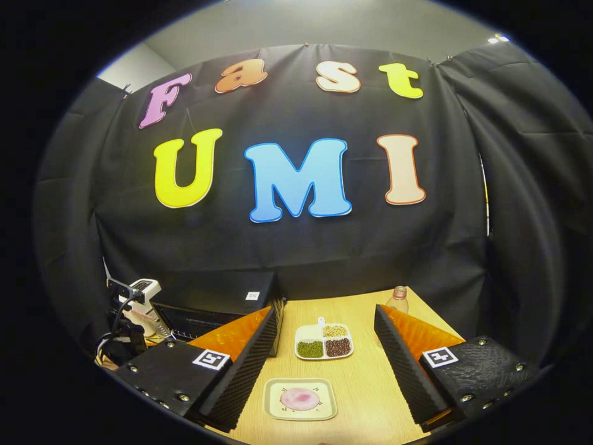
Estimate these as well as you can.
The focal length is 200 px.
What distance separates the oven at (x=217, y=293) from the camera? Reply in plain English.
Seen from the camera, the oven at (x=217, y=293) lies at a depth of 18.0 inches.
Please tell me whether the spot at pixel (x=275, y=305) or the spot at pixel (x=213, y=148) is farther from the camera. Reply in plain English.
Between the spot at pixel (x=275, y=305) and the spot at pixel (x=213, y=148), the one lying at greater depth is the spot at pixel (x=213, y=148).
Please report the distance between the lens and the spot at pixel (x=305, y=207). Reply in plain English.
Looking through the camera, the spot at pixel (x=305, y=207) is about 25.5 inches away.
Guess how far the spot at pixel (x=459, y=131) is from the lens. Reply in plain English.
The camera sees the spot at pixel (x=459, y=131) at a depth of 20.4 inches.
